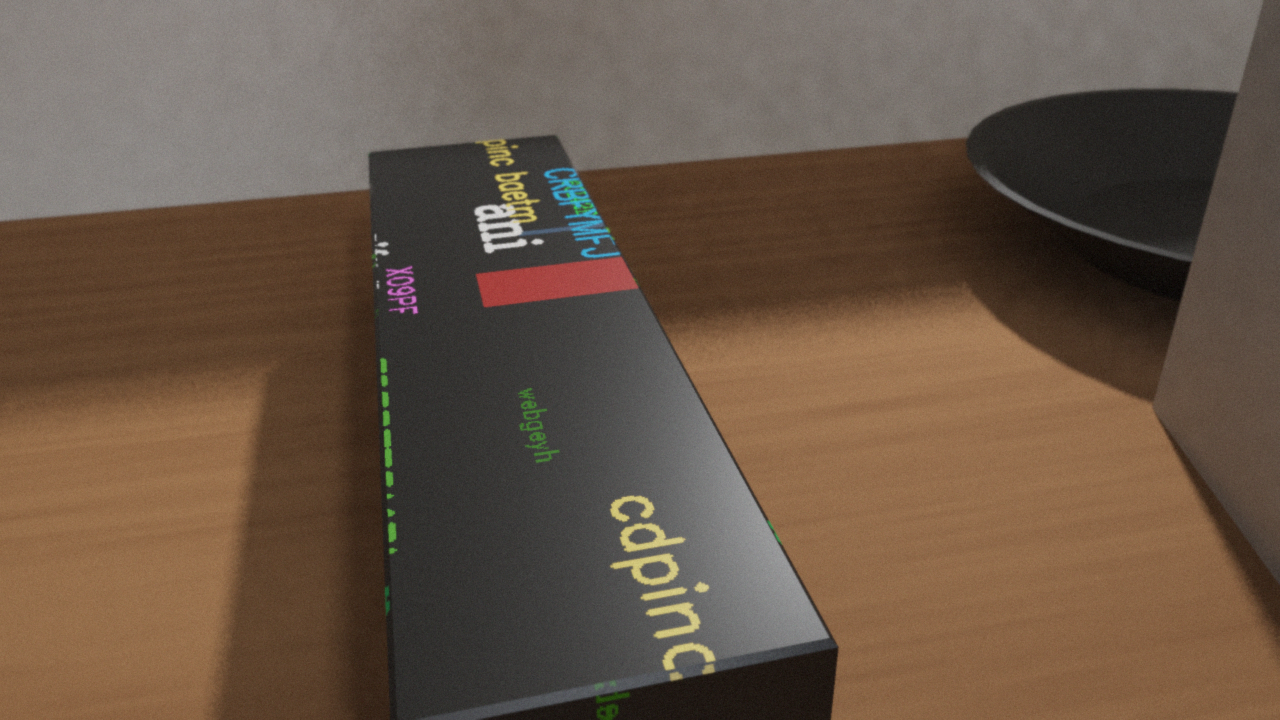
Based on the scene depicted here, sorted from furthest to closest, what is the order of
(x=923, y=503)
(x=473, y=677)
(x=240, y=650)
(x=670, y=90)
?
(x=670, y=90)
(x=923, y=503)
(x=240, y=650)
(x=473, y=677)

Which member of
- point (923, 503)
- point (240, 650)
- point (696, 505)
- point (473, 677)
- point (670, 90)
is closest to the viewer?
point (473, 677)

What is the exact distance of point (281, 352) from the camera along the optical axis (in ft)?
0.809

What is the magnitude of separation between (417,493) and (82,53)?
0.990ft

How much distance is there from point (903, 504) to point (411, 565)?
0.103 metres

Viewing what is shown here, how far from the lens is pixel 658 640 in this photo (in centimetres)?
11.1

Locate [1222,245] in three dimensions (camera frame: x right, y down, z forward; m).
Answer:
(0.107, -0.021, 0.190)

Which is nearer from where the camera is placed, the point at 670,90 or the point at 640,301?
the point at 640,301

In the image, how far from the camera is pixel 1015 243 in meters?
0.293

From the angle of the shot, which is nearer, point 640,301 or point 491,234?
point 640,301

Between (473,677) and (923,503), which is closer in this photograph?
(473,677)

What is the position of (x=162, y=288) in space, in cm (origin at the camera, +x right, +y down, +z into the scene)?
(-12.8, -1.9, 27.8)

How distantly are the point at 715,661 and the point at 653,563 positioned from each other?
0.017m

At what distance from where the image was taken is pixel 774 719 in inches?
4.50

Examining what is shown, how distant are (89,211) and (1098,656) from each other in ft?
1.208

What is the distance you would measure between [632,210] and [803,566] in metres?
0.167

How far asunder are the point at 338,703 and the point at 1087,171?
10.67 inches

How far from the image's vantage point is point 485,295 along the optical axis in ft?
0.604

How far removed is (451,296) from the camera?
0.604 ft

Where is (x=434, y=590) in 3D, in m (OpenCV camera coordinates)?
(-0.024, 0.026, 0.119)

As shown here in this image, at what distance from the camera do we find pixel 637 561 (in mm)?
122

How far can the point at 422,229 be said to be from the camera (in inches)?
8.29

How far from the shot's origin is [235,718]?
0.499ft
